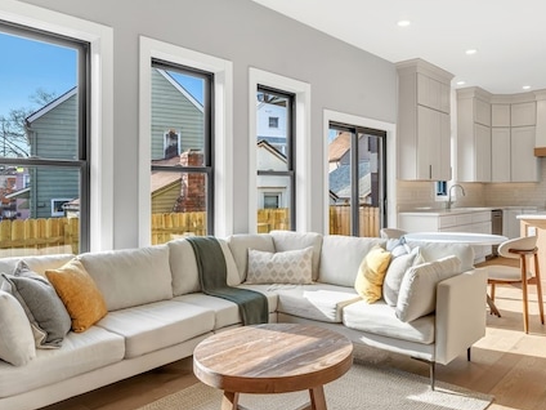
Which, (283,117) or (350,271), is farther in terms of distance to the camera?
(283,117)

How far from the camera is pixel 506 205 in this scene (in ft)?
28.8

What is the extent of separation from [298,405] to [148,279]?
1.38 meters

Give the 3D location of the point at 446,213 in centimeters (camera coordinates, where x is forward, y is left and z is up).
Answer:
(636, -245, -12)

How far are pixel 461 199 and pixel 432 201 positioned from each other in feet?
4.43

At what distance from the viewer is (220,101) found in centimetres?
430

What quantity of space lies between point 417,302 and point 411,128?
4.04 metres

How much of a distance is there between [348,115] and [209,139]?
200cm

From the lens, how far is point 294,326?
264 centimetres

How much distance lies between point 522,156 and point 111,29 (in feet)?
24.5

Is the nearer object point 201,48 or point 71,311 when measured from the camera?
point 71,311

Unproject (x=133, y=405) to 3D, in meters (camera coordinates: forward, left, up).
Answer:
(2.82, 0.80, -1.16)

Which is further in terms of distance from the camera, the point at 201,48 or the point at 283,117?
the point at 283,117

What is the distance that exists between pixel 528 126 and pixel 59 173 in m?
7.86

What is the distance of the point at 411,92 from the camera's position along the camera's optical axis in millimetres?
6320

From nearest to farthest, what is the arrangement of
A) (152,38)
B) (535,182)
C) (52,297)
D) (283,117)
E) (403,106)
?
(52,297) → (152,38) → (283,117) → (403,106) → (535,182)

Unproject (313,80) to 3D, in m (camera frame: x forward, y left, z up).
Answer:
(5.15, -0.46, 1.39)

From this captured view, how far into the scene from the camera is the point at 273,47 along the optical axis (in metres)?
4.70

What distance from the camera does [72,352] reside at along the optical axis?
2.52m

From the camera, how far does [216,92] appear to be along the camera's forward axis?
4.33 metres

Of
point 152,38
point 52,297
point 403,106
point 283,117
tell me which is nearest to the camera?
point 52,297

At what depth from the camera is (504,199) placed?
8.82 metres

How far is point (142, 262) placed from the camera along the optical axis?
3405mm
